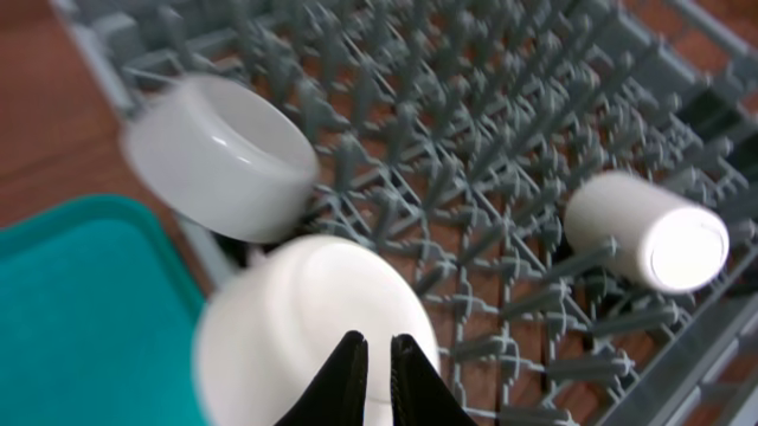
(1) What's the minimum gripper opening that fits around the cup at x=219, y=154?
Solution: Probably around 0.099 m.
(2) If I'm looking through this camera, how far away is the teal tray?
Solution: Roughly 0.275 m.
